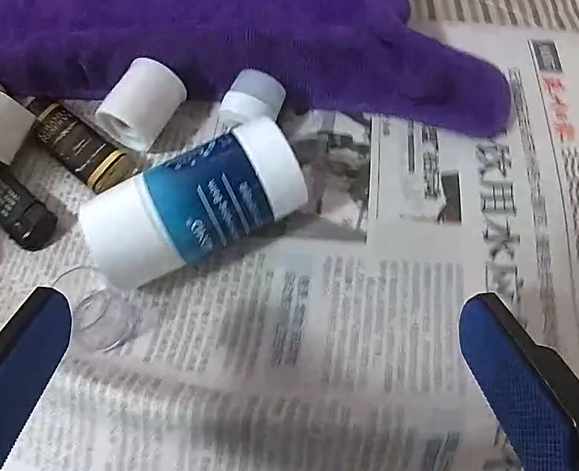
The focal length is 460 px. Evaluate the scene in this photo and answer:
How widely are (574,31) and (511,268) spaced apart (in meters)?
0.156

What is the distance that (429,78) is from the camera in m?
0.166

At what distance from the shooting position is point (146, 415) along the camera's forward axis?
0.142 m

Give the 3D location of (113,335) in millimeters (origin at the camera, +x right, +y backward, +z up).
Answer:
(-63, -158, -38)

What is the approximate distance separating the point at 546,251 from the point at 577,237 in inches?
0.63

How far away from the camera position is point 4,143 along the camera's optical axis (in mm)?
183

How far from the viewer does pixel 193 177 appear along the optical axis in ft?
0.478

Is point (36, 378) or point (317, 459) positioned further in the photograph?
point (317, 459)

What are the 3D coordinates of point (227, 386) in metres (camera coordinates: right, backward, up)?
(-0.020, -0.146, -0.051)

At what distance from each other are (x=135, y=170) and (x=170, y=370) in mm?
89

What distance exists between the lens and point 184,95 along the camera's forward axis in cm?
19.2

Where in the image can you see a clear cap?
[107, 319]

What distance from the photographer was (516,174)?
0.558 ft

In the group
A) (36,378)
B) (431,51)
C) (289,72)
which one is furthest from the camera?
(289,72)

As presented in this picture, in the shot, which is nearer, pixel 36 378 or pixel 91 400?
pixel 36 378

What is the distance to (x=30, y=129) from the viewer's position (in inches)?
7.76

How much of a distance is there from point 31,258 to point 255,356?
0.347ft

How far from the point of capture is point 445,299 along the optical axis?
0.153 m
